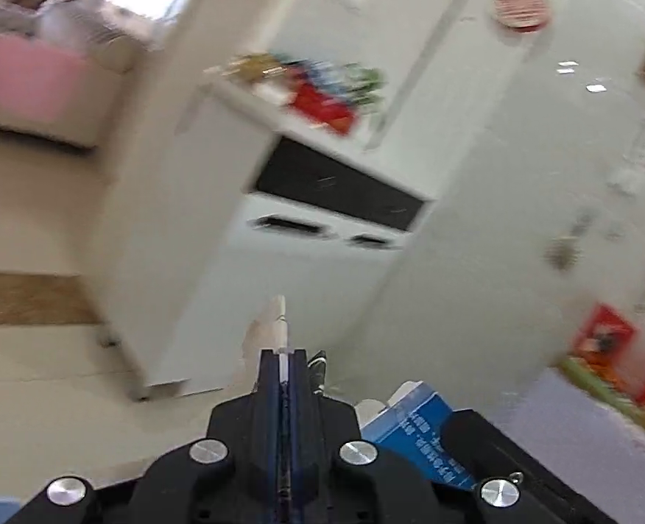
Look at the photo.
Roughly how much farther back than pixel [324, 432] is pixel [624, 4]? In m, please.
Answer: around 1.16 meters
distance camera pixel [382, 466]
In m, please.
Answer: around 0.08 meters
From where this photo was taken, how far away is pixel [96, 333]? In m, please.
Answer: around 1.30 meters
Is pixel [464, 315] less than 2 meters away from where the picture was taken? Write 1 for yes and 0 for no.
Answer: 1
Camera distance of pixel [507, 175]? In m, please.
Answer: around 1.54 meters
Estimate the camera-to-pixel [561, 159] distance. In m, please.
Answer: around 1.43 meters
